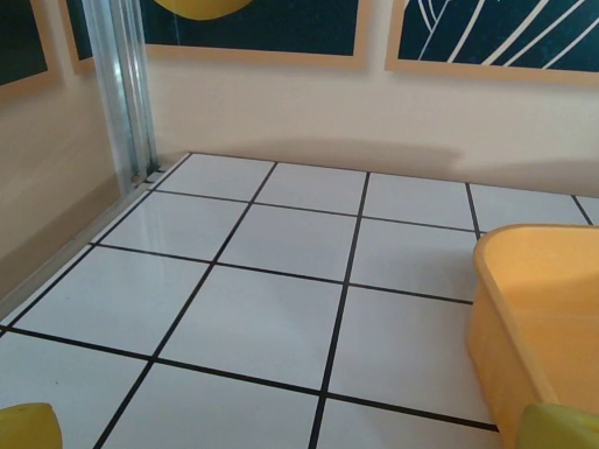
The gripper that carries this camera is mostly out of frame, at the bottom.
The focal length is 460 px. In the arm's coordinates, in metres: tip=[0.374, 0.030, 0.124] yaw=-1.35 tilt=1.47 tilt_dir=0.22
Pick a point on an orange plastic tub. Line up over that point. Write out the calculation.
Orange plastic tub: at (563, 325)
Where the gripper would land: below the image
Error right in the image ≈ 0.176 m
Error up in the image ≈ 0.156 m
Image right, in the arm's axes = (cos(yaw), sin(yaw)) = (cos(-1.35), sin(-1.35)) = (0.219, -0.976)
Image up, in the arm's axes = (-sin(yaw), cos(yaw)) = (0.976, 0.219)
Move = error right * image right + error up * image up = 0.176 * (0.219, -0.976) + 0.156 * (0.976, 0.219) = (0.191, -0.138) m
New position = tip + move = (0.374, 0.030) + (0.191, -0.138) = (0.565, -0.108) m
Distance to move = sqrt(0.191^2 + (-0.138)^2) = 0.236 m
Lined up before the move (within 0.02 m)? 0.236 >= 0.02, so no
